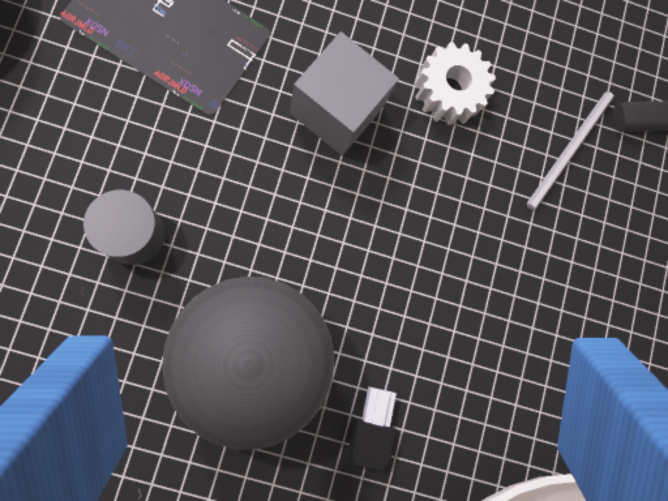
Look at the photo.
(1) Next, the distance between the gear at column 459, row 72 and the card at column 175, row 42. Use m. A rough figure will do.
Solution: 0.14
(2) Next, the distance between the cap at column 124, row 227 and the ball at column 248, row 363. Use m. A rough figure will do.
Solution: 0.08
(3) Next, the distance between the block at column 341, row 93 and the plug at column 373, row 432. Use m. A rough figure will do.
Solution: 0.15
